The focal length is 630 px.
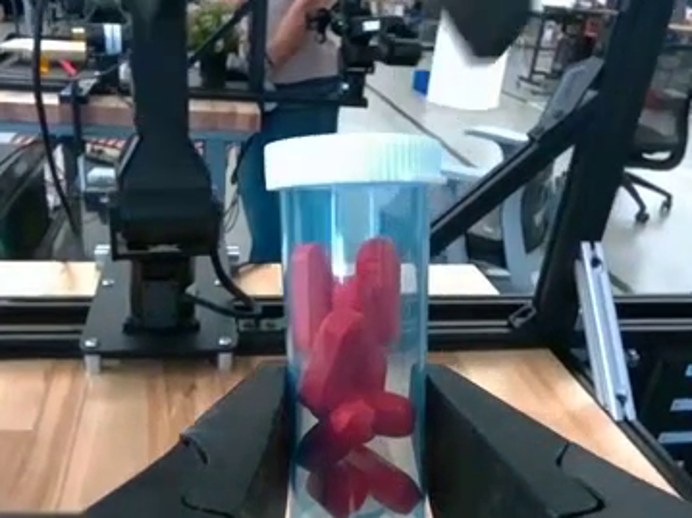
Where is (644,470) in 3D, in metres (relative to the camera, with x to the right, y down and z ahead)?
(0.219, 0.157, 0.466)

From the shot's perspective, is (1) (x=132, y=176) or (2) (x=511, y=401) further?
(2) (x=511, y=401)

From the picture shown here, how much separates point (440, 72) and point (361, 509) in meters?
4.939

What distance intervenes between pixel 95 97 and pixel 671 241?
293.7cm

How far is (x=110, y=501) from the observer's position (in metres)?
0.058

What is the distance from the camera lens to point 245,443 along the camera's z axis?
71mm

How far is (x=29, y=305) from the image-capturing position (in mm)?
538

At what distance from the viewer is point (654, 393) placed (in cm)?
63.9

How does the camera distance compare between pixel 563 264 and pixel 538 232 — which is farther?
pixel 538 232

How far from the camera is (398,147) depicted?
0.088 metres

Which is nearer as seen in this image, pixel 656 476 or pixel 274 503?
pixel 274 503

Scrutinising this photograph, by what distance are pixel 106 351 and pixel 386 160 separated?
0.456 metres

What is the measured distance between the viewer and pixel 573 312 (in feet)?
1.925

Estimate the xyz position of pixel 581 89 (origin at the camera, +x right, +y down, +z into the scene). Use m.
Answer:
(0.182, -0.132, 0.504)

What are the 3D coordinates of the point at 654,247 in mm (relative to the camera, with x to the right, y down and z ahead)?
(1527, -54, 3201)

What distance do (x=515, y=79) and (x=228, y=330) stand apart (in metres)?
5.047

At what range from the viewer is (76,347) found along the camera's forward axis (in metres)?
0.506

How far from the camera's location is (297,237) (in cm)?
9.3

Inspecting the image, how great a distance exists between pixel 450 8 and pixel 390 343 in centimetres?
5.4

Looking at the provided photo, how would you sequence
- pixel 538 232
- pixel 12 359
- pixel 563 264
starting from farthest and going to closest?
pixel 538 232, pixel 563 264, pixel 12 359

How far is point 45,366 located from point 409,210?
1.601 ft

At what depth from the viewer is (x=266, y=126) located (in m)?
1.690

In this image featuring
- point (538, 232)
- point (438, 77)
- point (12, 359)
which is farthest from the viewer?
point (438, 77)
